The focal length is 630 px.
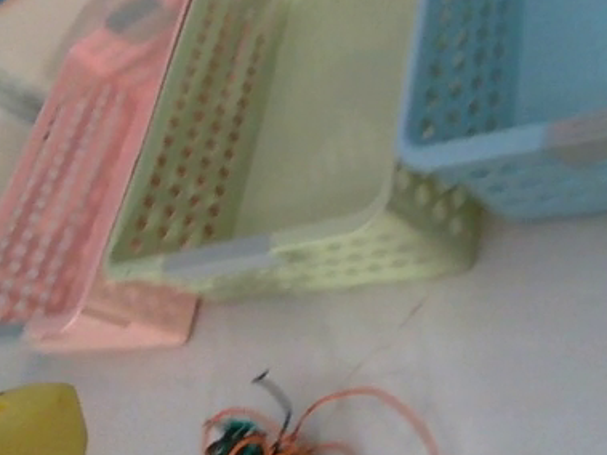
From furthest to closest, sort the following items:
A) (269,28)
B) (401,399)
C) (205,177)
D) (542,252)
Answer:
1. (269,28)
2. (205,177)
3. (401,399)
4. (542,252)

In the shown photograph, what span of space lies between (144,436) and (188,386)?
1.76 inches

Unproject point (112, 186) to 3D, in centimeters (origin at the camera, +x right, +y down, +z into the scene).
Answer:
(-17.7, -3.9, 60.9)

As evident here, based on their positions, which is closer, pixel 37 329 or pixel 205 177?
pixel 37 329

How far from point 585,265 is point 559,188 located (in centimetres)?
4.0

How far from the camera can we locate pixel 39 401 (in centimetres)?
9.0

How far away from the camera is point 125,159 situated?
614mm

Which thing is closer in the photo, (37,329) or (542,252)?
(542,252)

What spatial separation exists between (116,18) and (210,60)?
0.513 feet

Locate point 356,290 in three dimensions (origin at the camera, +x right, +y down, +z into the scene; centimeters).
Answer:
(2.9, 3.4, 34.6)

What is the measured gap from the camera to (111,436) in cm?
44.9

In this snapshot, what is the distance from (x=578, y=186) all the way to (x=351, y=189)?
161mm

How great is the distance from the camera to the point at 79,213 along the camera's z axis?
0.593m

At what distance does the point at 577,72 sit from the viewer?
0.294 metres

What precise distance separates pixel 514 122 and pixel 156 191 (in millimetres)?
226

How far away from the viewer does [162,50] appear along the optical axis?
0.584m

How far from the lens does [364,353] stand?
32.5 cm

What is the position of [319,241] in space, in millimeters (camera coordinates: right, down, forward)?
(7, 5, 259)

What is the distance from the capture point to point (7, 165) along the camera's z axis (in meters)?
0.881

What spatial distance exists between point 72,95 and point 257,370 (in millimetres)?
366

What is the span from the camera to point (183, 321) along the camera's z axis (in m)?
0.427

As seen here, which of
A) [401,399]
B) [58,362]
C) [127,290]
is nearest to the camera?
[401,399]

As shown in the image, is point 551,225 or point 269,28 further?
point 269,28
